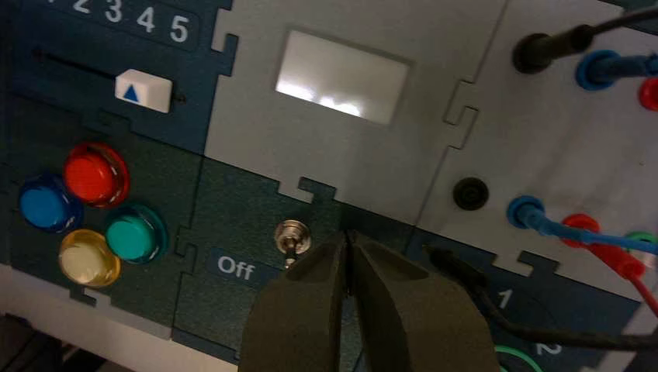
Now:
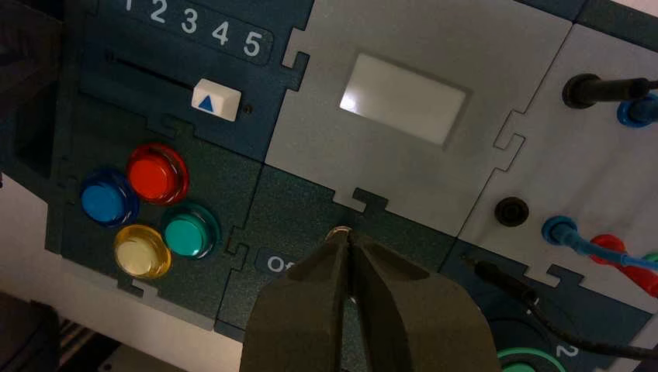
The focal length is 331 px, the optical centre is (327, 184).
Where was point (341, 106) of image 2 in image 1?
[278, 89]
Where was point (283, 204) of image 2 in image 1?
[228, 200]
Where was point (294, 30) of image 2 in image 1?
[220, 11]
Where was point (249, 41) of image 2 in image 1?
[175, 26]
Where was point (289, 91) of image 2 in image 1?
[221, 77]
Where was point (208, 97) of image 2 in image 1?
[131, 86]
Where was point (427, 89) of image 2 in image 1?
[366, 64]
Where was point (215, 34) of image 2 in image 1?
[140, 21]
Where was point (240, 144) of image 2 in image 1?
[177, 137]
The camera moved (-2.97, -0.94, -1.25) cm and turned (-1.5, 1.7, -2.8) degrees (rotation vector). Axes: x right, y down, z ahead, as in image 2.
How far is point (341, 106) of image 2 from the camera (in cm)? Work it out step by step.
Match in image 1: (278, 89)
Lens distortion: small
Without the rotation = (278, 89) rotated by (1.5, -1.7, 2.8) degrees = (272, 77)
Shift in x = 272 − 341 = -69 px
Pixels from centre = 272 − 327 = -55 px
Depth = (focal length × move right − pixels from centre × move ahead) ÷ shift = (331 × (-2.97) − (-55) × (-1.25)) ÷ (-69) = (-983.07 − 68.75) ÷ (-69) = -1051.82 ÷ (-69) = 15.2 cm
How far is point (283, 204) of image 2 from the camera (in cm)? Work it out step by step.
Match in image 1: (228, 200)
Lens distortion: small
Without the rotation = (228, 200) rotated by (1.5, -1.7, 2.8) degrees = (217, 186)
Shift in x = 217 − 283 = -66 px
Pixels from centre = 217 − 327 = -110 px
Depth = (focal length × move right − pixels from centre × move ahead) ÷ shift = (331 × (-2.97) − (-110) × (-1.25)) ÷ (-66) = (-983.07 − 137.5) ÷ (-66) = -1120.57 ÷ (-66) = 17.0 cm
